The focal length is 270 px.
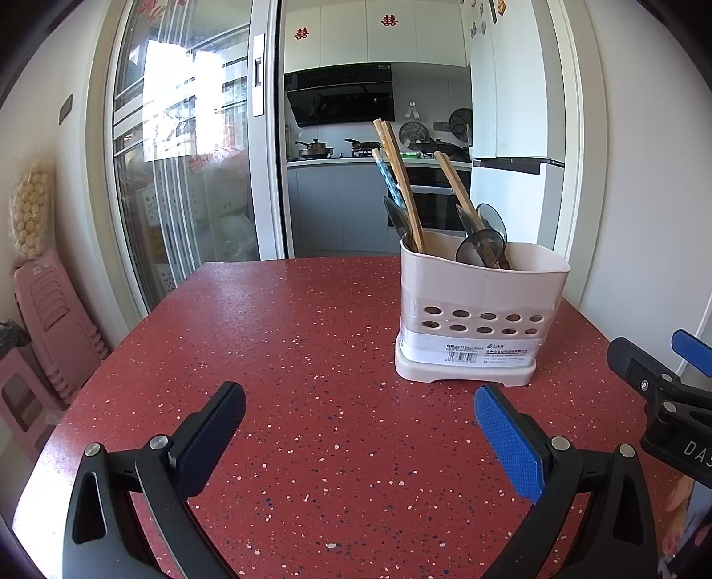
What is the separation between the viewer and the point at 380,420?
225mm

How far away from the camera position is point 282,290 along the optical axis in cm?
42.6

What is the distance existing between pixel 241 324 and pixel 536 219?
708 millimetres

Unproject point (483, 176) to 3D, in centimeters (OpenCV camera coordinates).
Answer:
(57.0, -58.2, 106.7)

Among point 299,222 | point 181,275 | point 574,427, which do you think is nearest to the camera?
point 574,427

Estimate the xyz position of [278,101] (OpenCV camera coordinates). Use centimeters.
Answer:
(-16.6, -41.8, 43.6)

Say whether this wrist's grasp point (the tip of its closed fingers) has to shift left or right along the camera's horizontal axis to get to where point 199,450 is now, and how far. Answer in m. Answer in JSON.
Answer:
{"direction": "left", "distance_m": 0.045}

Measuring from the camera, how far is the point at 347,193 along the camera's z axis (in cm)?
181.9

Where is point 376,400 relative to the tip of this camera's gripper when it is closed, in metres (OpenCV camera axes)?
(0.017, 0.055, 0.113)

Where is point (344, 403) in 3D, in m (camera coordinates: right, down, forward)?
(-0.013, 0.091, 0.242)

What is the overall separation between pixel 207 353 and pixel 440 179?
1816 mm

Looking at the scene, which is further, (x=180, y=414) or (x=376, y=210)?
(x=376, y=210)

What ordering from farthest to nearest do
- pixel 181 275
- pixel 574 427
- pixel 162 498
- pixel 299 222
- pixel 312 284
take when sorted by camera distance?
pixel 299 222
pixel 181 275
pixel 312 284
pixel 574 427
pixel 162 498

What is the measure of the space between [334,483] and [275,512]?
0.050m

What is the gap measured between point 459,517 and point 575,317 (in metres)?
0.361

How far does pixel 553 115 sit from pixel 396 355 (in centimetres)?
64.9

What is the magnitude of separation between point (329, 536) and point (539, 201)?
0.767 meters

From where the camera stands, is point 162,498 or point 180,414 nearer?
point 162,498

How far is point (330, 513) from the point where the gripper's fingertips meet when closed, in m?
0.114

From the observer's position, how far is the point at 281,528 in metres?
0.136

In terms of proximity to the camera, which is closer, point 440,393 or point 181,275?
point 440,393

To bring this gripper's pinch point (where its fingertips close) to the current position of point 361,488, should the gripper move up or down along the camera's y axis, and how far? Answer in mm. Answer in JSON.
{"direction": "down", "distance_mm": 100}

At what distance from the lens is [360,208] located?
1.861 m

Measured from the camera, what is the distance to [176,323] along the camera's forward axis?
1.129ft

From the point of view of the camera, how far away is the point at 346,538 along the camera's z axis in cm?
13.2

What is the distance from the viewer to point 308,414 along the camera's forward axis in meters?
0.229

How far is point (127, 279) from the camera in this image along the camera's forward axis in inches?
28.61
